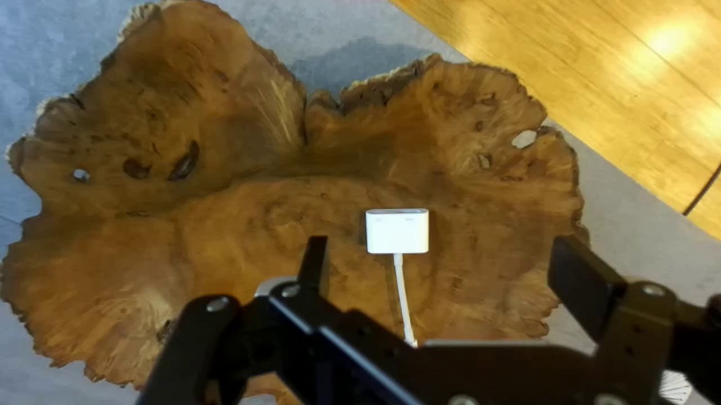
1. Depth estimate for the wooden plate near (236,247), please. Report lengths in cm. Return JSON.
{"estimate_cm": 22.2}
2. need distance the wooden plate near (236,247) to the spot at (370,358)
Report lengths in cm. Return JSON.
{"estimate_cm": 15.6}
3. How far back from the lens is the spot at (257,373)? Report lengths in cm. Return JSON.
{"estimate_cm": 11.6}
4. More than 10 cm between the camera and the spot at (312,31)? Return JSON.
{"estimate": true}
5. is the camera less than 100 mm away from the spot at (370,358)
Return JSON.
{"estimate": true}
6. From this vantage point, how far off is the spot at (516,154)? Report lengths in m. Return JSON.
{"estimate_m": 0.211}
